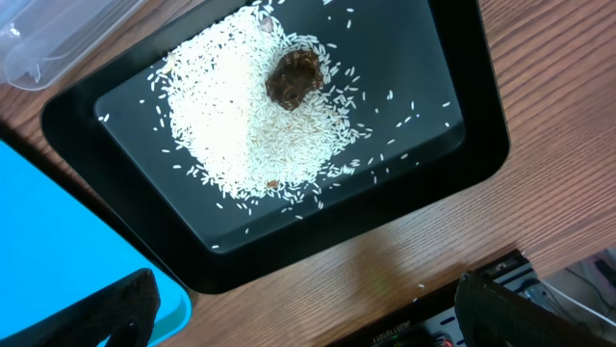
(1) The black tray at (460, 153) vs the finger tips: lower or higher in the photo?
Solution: higher
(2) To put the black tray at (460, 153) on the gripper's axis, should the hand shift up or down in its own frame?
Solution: down
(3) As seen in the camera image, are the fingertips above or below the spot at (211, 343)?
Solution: above
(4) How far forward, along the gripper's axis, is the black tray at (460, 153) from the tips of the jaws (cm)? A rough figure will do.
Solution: 17
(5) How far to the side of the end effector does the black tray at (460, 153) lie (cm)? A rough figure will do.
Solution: 13 to the right
